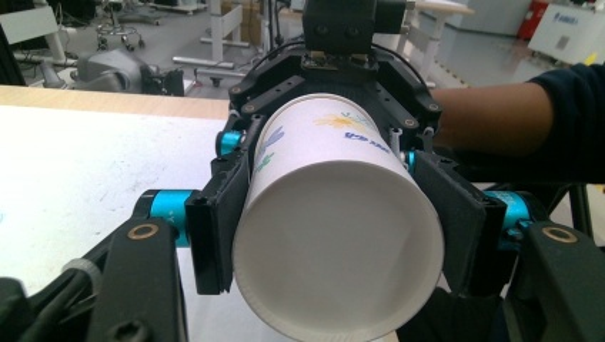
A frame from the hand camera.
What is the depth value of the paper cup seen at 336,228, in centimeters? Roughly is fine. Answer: 8 centimeters.
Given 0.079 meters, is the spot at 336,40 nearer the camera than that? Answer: No.
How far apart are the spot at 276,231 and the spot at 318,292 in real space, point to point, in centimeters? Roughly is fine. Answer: 2 centimeters.
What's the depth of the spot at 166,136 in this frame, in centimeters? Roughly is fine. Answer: 40 centimeters.
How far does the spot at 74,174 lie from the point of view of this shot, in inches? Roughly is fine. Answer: 12 inches.
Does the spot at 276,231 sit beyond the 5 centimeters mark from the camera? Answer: Yes.
